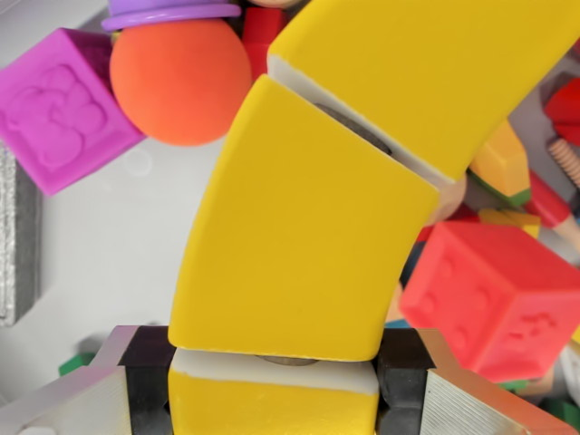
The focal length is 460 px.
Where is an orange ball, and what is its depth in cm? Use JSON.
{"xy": [179, 81], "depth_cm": 18.0}
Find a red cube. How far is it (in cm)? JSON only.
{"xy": [494, 295], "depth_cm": 19.1}
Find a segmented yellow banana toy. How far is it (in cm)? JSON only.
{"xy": [307, 227], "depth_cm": 8.5}
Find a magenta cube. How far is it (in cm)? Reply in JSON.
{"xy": [58, 109], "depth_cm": 20.5}
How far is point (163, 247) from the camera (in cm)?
27.9
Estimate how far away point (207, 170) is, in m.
0.27
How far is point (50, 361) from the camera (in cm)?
29.8
